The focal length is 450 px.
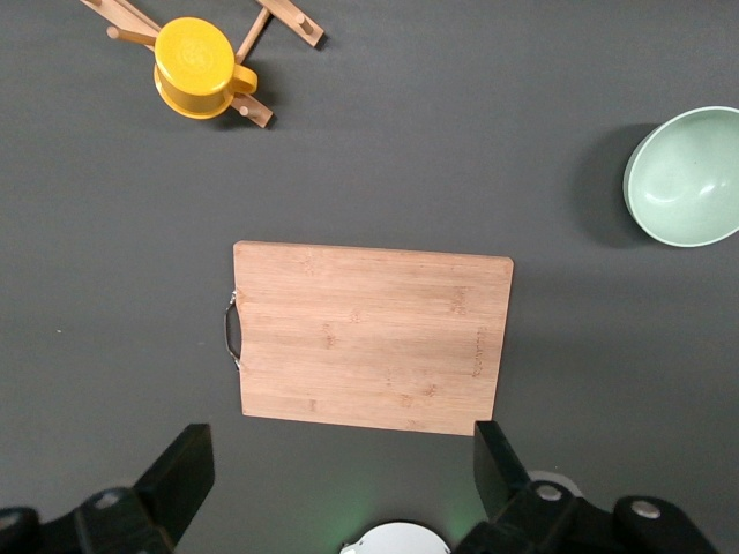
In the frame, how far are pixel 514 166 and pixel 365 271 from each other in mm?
206

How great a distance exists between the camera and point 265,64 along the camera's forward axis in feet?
1.601

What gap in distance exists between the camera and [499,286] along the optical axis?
1.712 ft

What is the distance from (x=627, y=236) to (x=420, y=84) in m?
0.289

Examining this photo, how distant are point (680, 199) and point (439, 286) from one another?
0.916 feet

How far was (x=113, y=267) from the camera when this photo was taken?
0.569m

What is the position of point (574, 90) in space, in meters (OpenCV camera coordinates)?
(0.213, -0.203, 0.470)

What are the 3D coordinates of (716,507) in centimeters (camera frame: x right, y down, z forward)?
(46.0, 30.2, 59.6)

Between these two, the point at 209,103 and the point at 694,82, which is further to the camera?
the point at 694,82

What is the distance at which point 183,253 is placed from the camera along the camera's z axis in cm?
55.6

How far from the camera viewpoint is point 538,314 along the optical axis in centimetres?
54.1

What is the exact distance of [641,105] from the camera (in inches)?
18.45

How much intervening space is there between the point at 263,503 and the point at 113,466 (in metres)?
0.230

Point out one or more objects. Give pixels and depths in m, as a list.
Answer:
- yellow cup (200,68): 0.395 m
- board (372,338): 0.555 m
- green bowl (686,176): 0.480 m

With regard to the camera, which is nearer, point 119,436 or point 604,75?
point 604,75

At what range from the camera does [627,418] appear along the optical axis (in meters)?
0.570

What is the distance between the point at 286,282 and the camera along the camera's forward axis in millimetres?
545

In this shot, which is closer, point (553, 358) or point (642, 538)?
point (642, 538)
